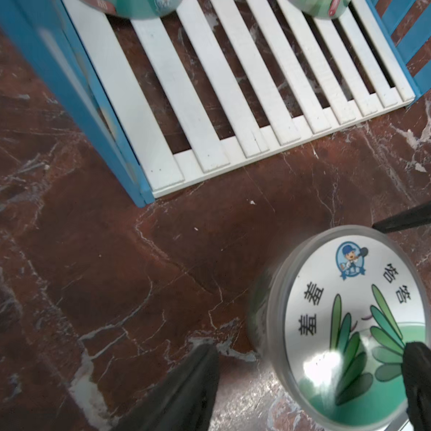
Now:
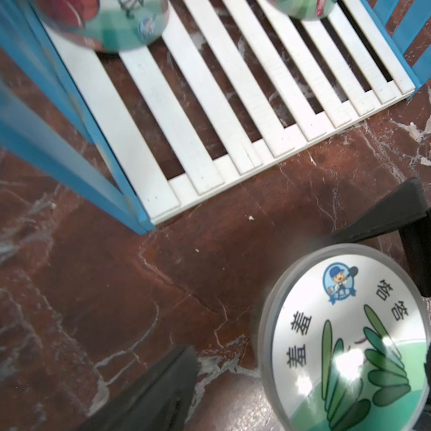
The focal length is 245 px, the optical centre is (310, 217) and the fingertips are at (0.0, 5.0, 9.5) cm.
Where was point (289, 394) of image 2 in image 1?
[299, 360]
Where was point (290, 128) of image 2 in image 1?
[297, 118]
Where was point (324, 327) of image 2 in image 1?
[335, 301]
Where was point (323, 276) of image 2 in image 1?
[336, 252]
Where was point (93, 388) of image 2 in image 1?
[77, 361]
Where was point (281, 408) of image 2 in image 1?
[290, 374]
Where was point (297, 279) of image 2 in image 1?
[312, 252]
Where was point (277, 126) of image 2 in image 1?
[285, 115]
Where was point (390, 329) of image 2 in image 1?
[394, 310]
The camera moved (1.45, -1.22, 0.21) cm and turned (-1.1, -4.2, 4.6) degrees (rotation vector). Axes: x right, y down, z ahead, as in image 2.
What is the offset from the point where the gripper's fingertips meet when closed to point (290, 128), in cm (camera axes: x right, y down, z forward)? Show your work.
Match in image 1: (297, 118)
Lens distortion: small
With the camera's turn undone = (297, 118) rotated by (1.1, 4.2, -4.6) degrees = (307, 113)
Disparity in x = 307 − 290 = 17 px
Pixels from centre = 307 − 310 = -3 px
Depth = (focal length × move right − pixels from centre × move ahead) ÷ disparity = (245 × 1.45 − (-3) × 0.21) ÷ 17 = (355.25 − (-0.63)) ÷ 17 = 355.88 ÷ 17 = 20.9 cm
Right of the camera ≈ -1.7 cm
Down from the camera ≈ -7.1 cm
Offset = (right, down, depth) − fingertips = (-1.7, -7.1, 20.9) − (0.0, 5.0, 9.5) = (-1.7, -12.1, 11.4) cm
Would the fingertips close on that exact spot? no
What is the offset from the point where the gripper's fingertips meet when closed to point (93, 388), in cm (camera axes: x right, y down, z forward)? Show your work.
Match in image 1: (77, 361)
Lens distortion: small
With the camera's turn undone = (77, 361) rotated by (1.1, 4.2, -4.6) degrees = (122, 362)
Disparity in x = 122 − 93 = 29 px
Pixels from centre = 122 − 310 = -188 px
Depth = (focal length × move right − pixels from centre × move ahead) ÷ disparity = (245 × 1.45 − (-188) × 0.21) ÷ 29 = (355.25 − (-39.48)) ÷ 29 = 394.73 ÷ 29 = 13.6 cm
Right of the camera ≈ -12.1 cm
Down from the camera ≈ 8.9 cm
Offset = (right, down, depth) − fingertips = (-12.1, 8.9, 13.6) − (0.0, 5.0, 9.5) = (-12.1, 3.9, 4.1) cm
Would the fingertips close on that exact spot? no
